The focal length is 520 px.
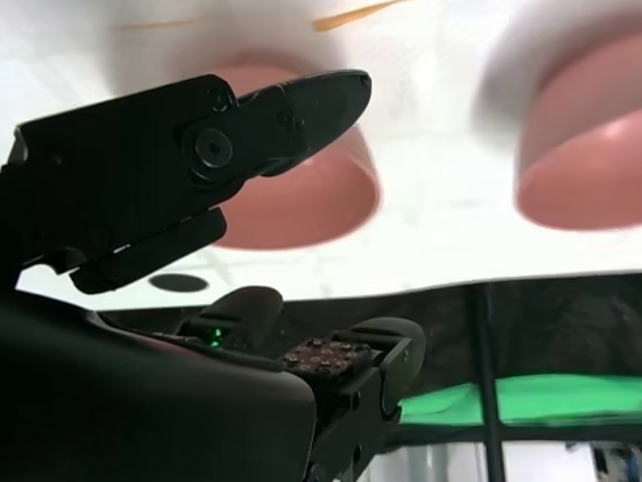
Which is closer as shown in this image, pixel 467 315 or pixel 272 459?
pixel 272 459

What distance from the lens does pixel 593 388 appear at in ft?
2.378

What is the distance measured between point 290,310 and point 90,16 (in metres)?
0.633

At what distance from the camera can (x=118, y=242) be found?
8.1 centimetres

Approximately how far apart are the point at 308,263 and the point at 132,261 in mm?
395

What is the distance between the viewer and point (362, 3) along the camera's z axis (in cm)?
21.3

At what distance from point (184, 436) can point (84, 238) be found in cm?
3.3

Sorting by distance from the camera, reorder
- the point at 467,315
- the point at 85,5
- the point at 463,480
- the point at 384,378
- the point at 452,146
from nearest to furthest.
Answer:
the point at 384,378 < the point at 85,5 < the point at 452,146 < the point at 467,315 < the point at 463,480

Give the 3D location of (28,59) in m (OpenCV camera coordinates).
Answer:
(-0.132, -0.082, 0.234)

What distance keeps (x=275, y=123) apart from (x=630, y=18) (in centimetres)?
20.1

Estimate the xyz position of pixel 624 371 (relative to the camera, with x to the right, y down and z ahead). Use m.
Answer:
(0.431, 0.185, 0.713)

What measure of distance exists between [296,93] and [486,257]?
42.2 cm

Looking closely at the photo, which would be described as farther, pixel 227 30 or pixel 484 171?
pixel 484 171

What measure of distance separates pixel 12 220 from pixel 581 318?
2.681ft

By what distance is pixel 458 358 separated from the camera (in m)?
0.803

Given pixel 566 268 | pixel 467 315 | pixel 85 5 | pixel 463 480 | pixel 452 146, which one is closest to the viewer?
pixel 85 5

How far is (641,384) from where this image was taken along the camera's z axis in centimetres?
70.7

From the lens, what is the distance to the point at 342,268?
505 millimetres

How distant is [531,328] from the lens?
2.530ft

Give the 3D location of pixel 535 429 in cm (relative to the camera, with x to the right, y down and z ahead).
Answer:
(46.9, 41.1, 110.0)

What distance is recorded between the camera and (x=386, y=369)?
0.124 m

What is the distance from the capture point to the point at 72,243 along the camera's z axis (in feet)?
0.248

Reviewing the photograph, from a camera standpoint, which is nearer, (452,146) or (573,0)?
(573,0)
